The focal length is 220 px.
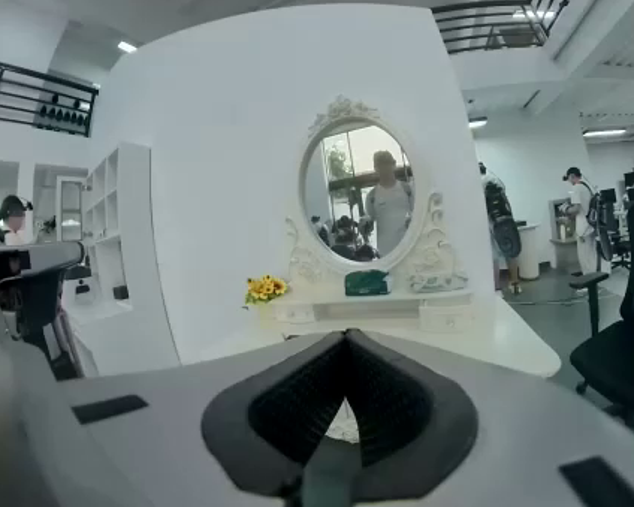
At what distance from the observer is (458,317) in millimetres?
537

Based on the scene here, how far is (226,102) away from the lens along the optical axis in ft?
3.416

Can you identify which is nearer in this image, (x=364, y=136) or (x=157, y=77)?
(x=364, y=136)

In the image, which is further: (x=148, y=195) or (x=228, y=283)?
(x=148, y=195)

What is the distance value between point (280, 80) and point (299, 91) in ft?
0.478

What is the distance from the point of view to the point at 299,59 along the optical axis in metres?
0.833

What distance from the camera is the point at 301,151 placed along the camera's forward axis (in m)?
0.872

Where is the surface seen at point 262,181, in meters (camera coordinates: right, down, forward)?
(-0.254, -0.321, 0.992)

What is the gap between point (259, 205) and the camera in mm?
1017

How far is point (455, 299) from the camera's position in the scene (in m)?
0.615

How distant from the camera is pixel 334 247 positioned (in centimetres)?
91.2

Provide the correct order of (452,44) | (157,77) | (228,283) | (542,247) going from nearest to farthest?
1. (228,283)
2. (157,77)
3. (452,44)
4. (542,247)

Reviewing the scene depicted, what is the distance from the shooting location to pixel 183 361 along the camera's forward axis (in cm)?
156.6

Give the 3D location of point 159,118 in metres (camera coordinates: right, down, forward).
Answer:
(-1.209, -0.945, 1.350)

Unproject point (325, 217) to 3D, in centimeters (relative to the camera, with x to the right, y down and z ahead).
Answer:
(3.2, -14.5, 91.1)

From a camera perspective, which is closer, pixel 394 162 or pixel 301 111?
pixel 394 162

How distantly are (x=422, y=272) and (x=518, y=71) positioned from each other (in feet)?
9.096

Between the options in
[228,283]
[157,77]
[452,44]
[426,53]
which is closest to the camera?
[426,53]

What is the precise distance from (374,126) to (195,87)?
48.42 inches

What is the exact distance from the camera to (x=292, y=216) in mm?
931

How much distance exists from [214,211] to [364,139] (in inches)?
33.41

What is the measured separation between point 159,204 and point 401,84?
164.2 centimetres

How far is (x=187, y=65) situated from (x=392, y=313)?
1.969 metres
